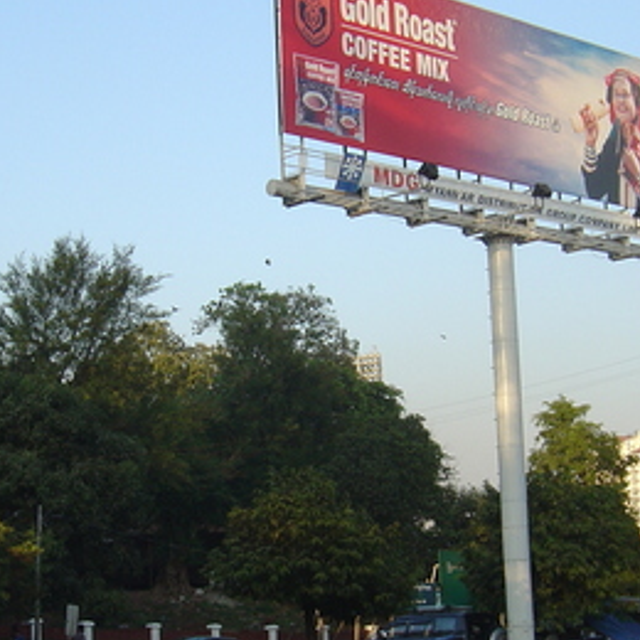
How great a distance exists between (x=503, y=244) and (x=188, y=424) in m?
28.8

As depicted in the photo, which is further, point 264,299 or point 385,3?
point 264,299

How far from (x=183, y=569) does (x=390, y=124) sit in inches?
1551

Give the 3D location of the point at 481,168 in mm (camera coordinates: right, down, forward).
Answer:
(3574, -3360, 32977)

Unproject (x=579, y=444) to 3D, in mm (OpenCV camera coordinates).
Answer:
(11203, 5379, 63959)

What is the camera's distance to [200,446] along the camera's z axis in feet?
212

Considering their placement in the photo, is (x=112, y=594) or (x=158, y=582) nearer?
(x=112, y=594)

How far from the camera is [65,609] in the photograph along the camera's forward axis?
1810 inches

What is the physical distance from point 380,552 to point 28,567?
12.0 m

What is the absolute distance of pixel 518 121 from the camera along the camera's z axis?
34083 mm

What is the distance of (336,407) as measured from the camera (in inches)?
2956

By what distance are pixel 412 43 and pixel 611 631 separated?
16.7 m

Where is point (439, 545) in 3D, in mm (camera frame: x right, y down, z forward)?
(5679, 10735, 70114)

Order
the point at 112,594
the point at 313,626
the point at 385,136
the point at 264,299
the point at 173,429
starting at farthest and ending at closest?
1. the point at 264,299
2. the point at 173,429
3. the point at 112,594
4. the point at 313,626
5. the point at 385,136

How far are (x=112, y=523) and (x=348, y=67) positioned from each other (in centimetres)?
2415

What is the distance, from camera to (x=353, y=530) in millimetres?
36662

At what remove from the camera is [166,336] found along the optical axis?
71308mm

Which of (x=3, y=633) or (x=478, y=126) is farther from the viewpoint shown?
(x=3, y=633)

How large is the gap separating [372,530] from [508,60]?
12.2m

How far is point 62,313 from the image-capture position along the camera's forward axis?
58.1 metres

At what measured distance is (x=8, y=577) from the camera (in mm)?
41964

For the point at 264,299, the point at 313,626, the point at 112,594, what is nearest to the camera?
the point at 313,626

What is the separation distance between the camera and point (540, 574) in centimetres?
3649
